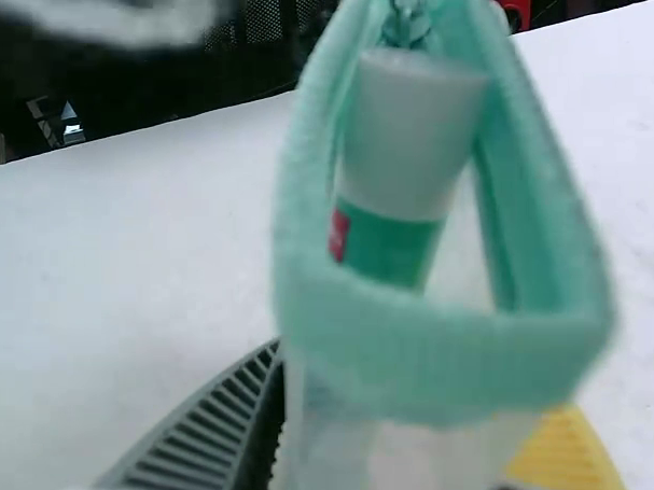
Q1. Find the depth of the spot at pixel (x=645, y=284). No need to be exact. Use a full sentence.
A1. The image puts the spot at pixel (x=645, y=284) at a depth of 0.31 m.

Q2. Find the depth of the spot at pixel (x=176, y=366). No need to be exact. Use a full sentence.
A2. The image puts the spot at pixel (x=176, y=366) at a depth of 0.29 m.

Q3. Find the depth of the spot at pixel (x=136, y=284). No need to be exact. Use a full sentence.
A3. The image puts the spot at pixel (x=136, y=284) at a depth of 0.33 m.

Q4. Find the depth of the spot at pixel (x=152, y=308). No need to be exact. Use a full sentence.
A4. The image puts the spot at pixel (x=152, y=308) at a depth of 0.32 m.

Q5. Find the depth of the spot at pixel (x=628, y=445). No need to be exact. Use a full sentence.
A5. The image puts the spot at pixel (x=628, y=445) at a depth of 0.24 m.

